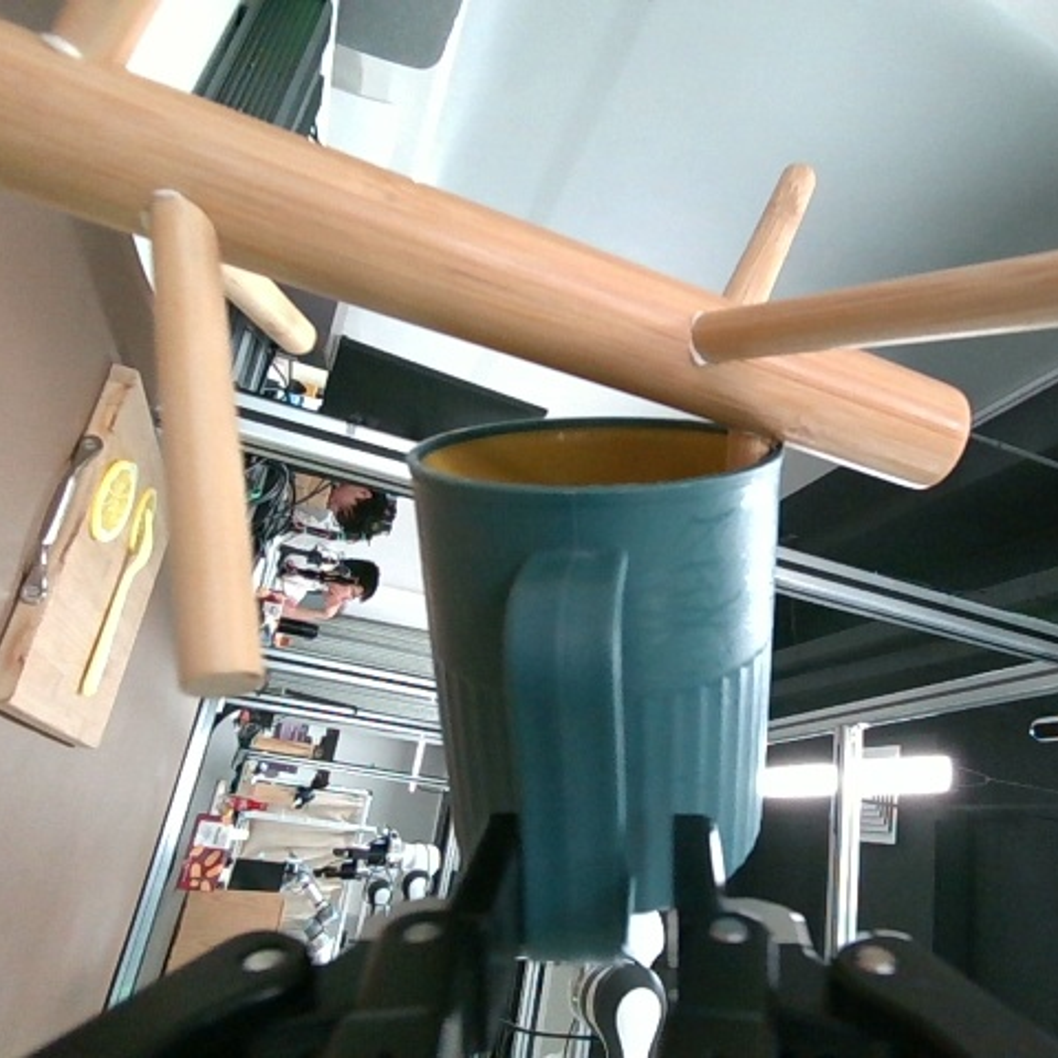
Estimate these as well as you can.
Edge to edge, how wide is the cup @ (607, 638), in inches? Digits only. 2.3
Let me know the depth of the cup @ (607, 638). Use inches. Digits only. 4.9
